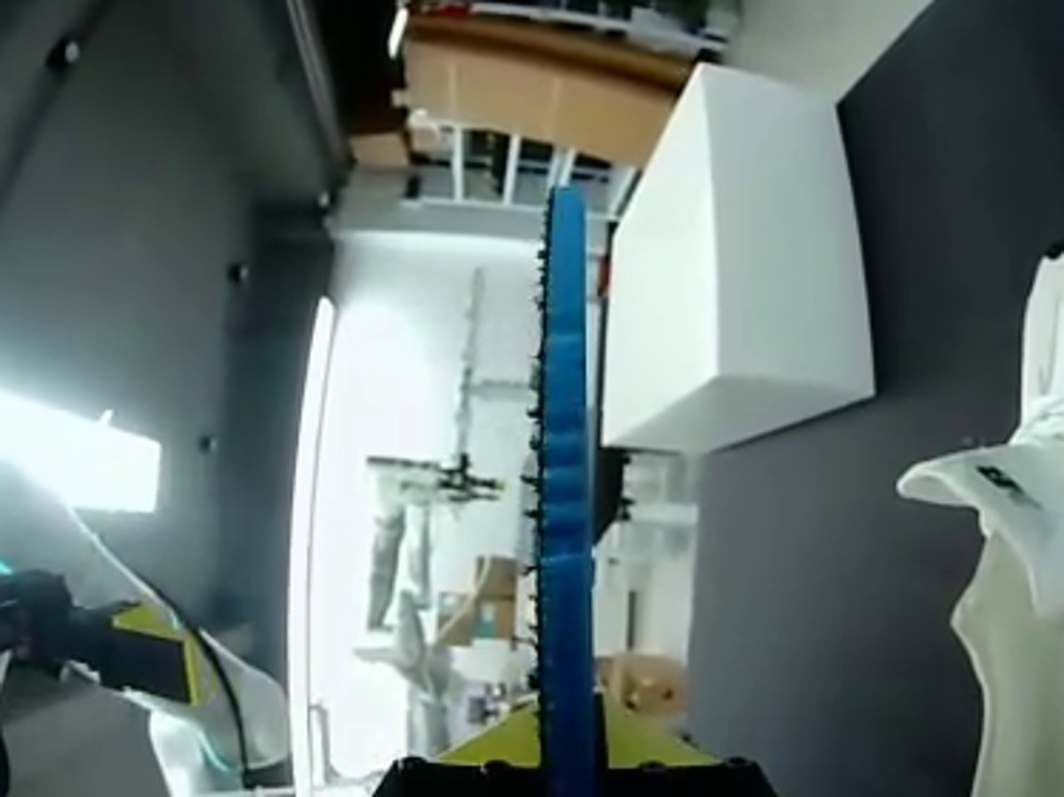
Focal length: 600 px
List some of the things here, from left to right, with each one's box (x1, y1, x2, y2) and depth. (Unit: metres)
cardboard box: [350, 131, 410, 171], 4.196 m
cardboard box: [404, 31, 677, 168], 2.908 m
cardboard box: [597, 652, 688, 717], 2.842 m
white box: [603, 65, 873, 453], 0.410 m

